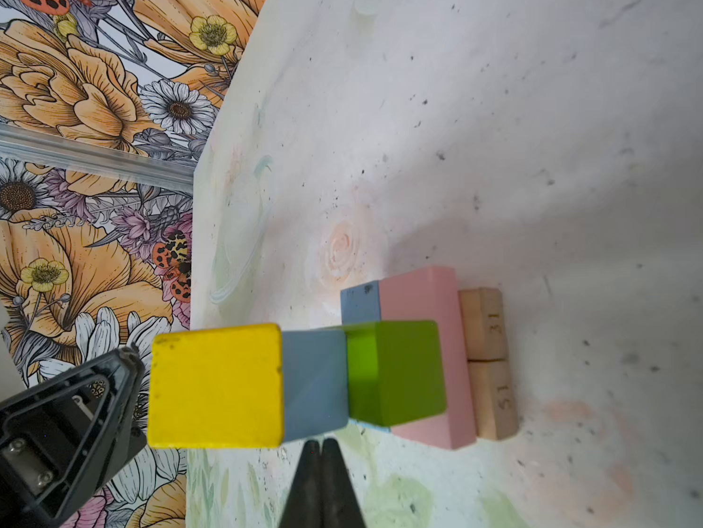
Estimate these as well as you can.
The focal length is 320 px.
1. From where the camera sits, does pixel (x=298, y=456) lie nearer than pixel (x=687, y=4)? Write 1 for yes and 0 for no.
0
2. From where the camera sits, does pixel (x=517, y=509) lie nearer than pixel (x=654, y=347)? Write 1 for yes and 0 for no.
0
3. From where the camera sits, does pixel (x=511, y=113) lie nearer than pixel (x=679, y=26)? Write 1 for yes and 0 for no.
0
